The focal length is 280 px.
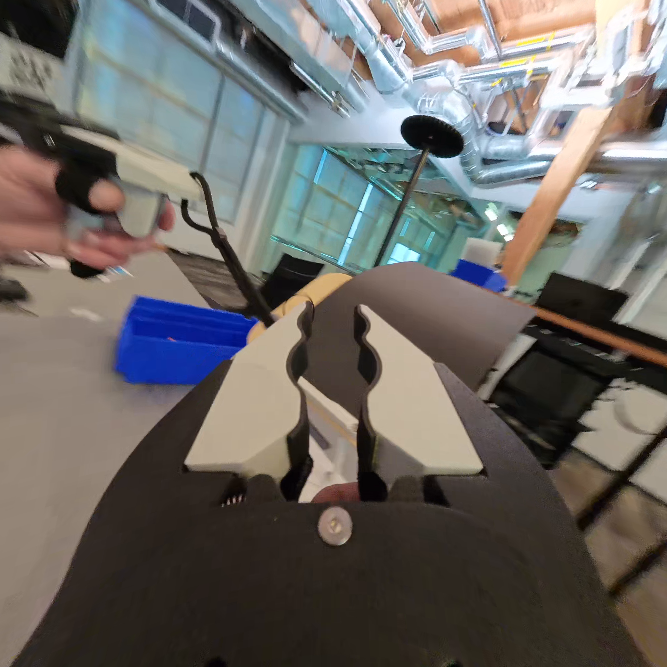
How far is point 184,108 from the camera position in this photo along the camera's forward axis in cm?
412.3

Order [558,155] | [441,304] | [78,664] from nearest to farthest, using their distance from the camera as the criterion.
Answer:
[78,664], [441,304], [558,155]

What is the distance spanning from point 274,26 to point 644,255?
455.1 cm

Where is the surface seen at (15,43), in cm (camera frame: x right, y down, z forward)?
(-21.0, -19.2, 18.5)

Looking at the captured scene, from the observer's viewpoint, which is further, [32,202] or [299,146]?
[299,146]

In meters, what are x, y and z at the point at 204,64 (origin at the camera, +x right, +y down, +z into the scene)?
(-1.866, -3.875, 4.036)

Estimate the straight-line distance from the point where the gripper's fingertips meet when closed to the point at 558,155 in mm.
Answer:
2974

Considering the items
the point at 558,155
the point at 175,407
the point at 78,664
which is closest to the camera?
the point at 78,664

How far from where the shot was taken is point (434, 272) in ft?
2.077

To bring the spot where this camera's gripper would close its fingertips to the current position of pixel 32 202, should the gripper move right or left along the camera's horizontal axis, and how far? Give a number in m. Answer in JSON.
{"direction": "left", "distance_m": 0.225}

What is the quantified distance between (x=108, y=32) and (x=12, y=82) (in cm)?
531.7

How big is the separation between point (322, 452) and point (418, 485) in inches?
20.39

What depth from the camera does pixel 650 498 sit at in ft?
9.725

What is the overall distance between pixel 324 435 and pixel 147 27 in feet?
18.273

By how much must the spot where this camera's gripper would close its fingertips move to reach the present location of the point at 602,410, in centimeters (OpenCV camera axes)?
(307.6, 89.9, 304.8)

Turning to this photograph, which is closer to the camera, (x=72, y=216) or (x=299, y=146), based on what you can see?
(x=72, y=216)

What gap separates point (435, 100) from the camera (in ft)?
8.800

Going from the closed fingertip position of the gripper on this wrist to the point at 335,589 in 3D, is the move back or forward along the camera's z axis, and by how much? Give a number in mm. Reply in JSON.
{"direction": "back", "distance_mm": 110}

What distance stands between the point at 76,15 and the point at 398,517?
0.354m

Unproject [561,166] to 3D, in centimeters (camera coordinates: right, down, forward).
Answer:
(173.5, -127.2, 213.2)

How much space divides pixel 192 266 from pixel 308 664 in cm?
490.4

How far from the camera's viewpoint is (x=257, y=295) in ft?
0.703

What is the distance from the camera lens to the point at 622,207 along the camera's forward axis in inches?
111.77

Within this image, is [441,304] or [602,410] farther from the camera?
[602,410]

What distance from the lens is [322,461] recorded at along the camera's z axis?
516mm

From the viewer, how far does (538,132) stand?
7.945 feet

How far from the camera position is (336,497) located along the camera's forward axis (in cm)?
35.9
